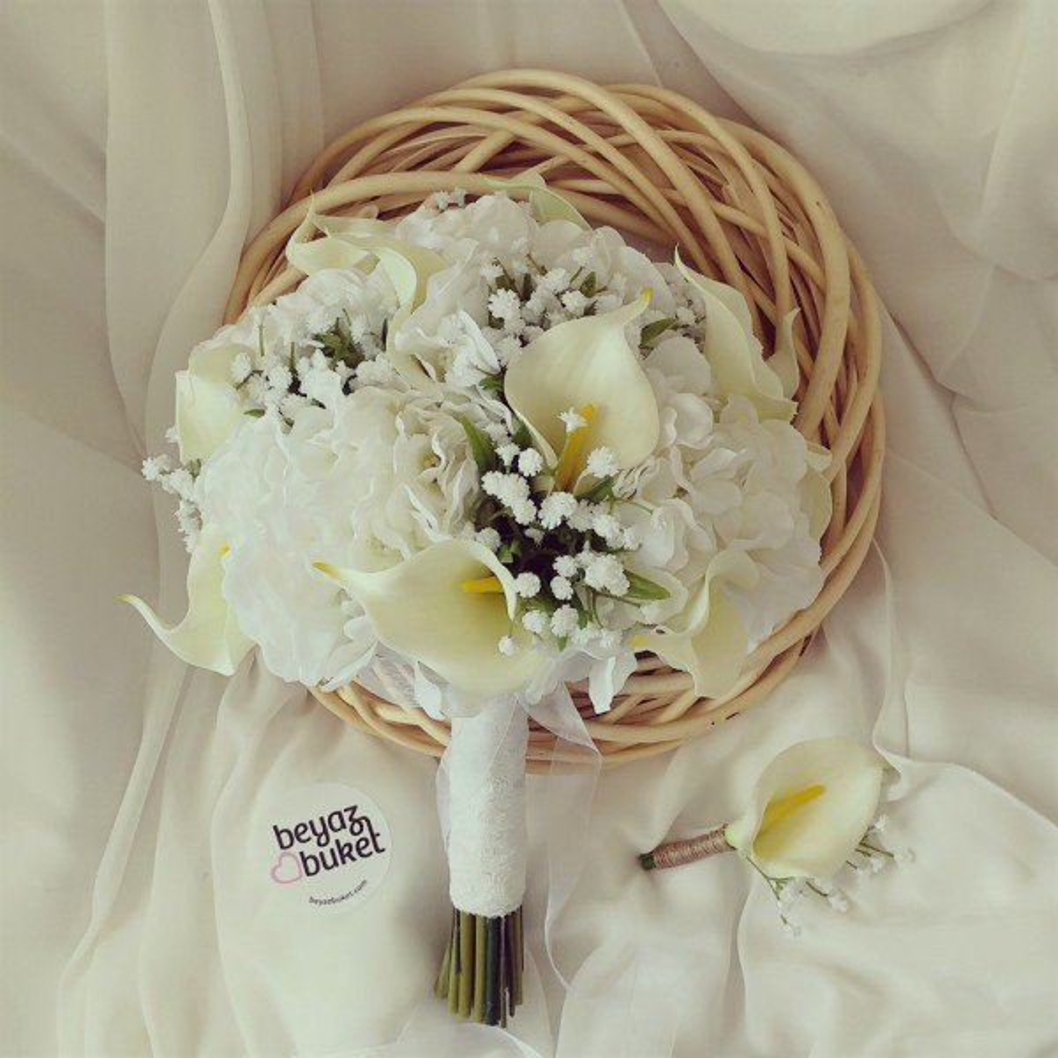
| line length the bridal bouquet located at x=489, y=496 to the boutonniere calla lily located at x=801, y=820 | 267 millimeters |
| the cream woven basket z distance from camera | 801 millimeters |
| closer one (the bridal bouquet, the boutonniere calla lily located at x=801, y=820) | The bridal bouquet |
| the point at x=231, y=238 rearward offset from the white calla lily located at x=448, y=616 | 193 millimeters |
